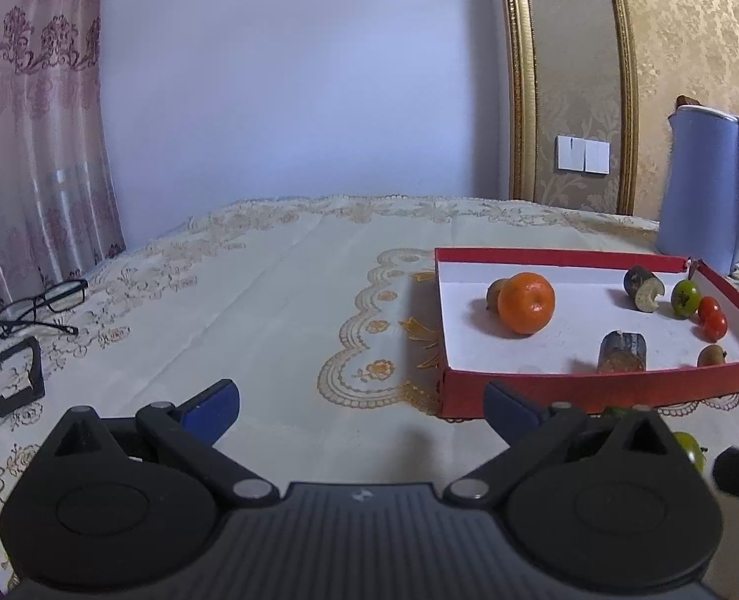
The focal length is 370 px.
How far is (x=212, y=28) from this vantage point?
2.577 feet

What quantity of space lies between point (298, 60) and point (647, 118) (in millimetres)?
1051

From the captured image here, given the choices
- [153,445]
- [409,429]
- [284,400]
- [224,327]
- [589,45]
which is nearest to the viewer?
[153,445]

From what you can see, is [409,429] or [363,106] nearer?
[409,429]

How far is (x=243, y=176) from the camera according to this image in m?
0.987

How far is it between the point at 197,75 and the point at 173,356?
3.208ft

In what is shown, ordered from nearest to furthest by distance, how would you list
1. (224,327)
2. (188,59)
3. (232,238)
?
(224,327) → (232,238) → (188,59)

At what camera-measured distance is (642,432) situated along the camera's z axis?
0.231 feet

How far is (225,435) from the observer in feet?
0.620

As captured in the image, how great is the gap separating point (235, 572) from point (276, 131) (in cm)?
105.2

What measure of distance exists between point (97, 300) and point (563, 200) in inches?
41.62

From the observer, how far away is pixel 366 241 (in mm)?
483

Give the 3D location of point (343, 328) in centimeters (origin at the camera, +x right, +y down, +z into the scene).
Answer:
(-2.1, 2.2, 29.3)

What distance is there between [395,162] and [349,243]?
1.909 ft

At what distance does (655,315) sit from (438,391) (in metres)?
0.241

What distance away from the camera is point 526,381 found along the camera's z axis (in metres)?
0.178

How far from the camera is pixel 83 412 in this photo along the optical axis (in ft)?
0.260

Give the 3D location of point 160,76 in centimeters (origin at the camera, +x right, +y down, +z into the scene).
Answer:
(-63.1, -67.8, 84.1)

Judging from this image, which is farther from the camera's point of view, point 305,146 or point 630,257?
point 305,146

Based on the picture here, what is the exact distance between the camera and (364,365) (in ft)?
0.810

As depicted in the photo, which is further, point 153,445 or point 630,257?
point 630,257

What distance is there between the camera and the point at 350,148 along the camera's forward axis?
953 millimetres

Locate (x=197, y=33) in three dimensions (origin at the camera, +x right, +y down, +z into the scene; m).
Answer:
(-0.502, -0.782, 0.788)
